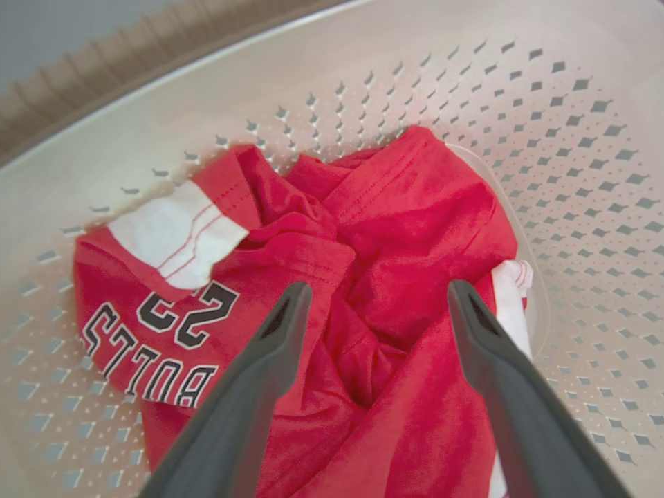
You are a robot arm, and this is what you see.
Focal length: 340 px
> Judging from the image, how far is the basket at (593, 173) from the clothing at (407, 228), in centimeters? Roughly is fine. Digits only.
10
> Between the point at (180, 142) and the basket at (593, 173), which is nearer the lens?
point at (180, 142)
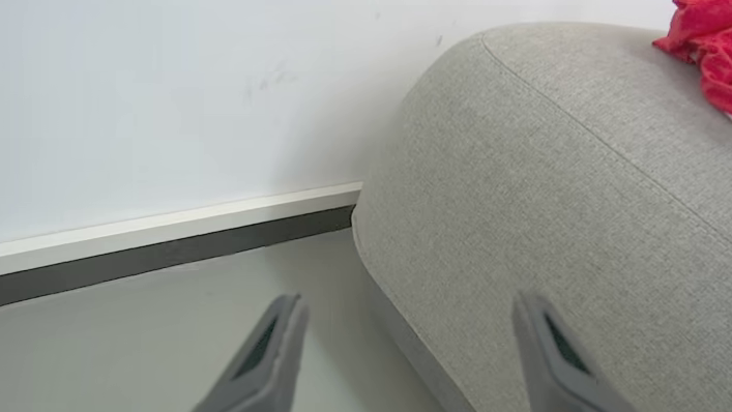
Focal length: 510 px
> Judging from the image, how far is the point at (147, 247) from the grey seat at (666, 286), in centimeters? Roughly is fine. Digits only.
47
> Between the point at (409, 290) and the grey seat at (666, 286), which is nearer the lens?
grey seat at (666, 286)
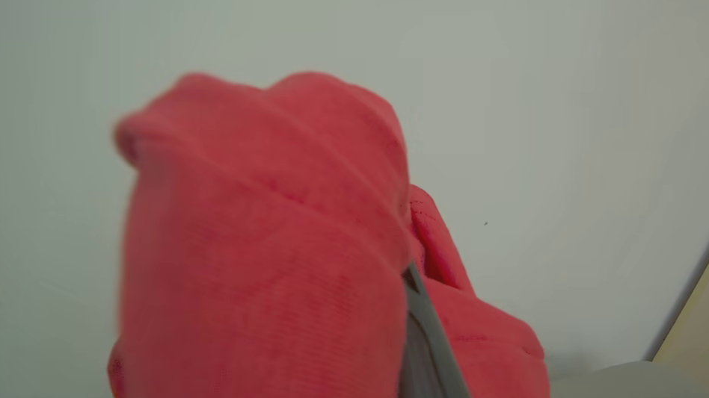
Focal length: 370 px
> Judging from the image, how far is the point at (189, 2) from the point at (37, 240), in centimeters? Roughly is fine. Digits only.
22
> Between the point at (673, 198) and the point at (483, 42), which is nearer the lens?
point at (483, 42)
